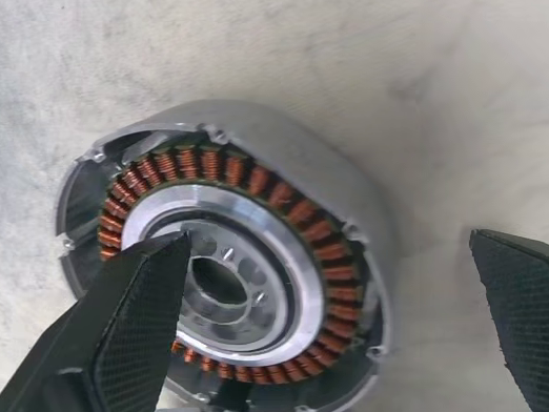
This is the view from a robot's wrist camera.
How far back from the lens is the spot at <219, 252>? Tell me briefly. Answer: Roughly 3.8 inches.
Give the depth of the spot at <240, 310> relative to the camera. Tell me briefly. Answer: Roughly 4.2 inches from the viewpoint.
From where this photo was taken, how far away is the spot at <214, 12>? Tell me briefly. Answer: 3.9 inches, roughly.
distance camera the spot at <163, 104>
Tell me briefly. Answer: 4.6 inches, roughly.
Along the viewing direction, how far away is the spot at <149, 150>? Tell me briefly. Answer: I'd estimate 3.7 inches.
